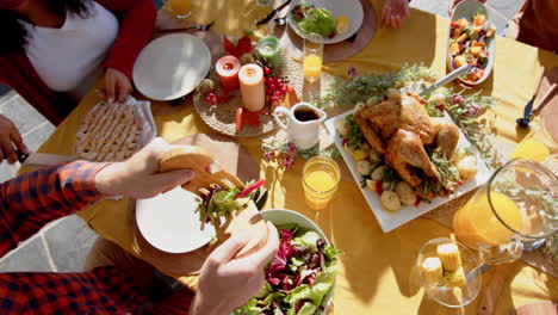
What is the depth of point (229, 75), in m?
1.413
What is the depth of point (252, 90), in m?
1.309
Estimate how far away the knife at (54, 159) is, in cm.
128.5
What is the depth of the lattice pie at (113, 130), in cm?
133.8
